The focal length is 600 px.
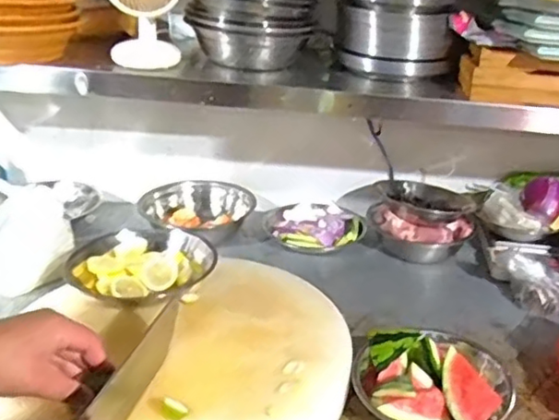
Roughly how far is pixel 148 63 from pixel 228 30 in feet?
0.416

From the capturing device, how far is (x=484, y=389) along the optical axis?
0.681m

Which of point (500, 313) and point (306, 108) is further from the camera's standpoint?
point (500, 313)

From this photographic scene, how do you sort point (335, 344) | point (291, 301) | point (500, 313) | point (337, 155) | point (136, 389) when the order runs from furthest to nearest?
point (337, 155)
point (500, 313)
point (291, 301)
point (335, 344)
point (136, 389)

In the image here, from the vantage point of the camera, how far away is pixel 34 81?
88.6 cm

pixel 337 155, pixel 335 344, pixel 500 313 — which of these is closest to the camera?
pixel 335 344

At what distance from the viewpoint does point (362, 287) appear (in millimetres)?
1065

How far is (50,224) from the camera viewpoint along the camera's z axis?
1009 millimetres

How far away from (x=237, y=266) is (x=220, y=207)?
26.6cm

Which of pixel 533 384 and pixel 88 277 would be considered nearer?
pixel 533 384

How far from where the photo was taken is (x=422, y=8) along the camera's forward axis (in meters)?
0.853

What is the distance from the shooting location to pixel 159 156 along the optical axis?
1208 mm

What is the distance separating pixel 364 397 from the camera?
707mm

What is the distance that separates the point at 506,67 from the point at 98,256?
639 millimetres

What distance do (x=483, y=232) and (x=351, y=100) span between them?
0.404 m

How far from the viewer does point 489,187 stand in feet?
3.742

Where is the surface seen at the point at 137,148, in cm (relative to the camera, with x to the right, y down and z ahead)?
(-26.3, -12.0, 120.3)

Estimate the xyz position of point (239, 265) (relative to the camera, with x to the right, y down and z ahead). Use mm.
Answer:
(-58, 83, 955)

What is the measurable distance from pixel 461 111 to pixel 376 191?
32.8 centimetres

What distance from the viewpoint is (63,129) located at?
1197 millimetres

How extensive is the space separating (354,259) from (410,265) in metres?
0.100

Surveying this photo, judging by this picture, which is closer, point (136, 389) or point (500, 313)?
point (136, 389)

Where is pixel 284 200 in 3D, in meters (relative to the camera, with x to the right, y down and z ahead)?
(0.013, -0.019, 1.207)
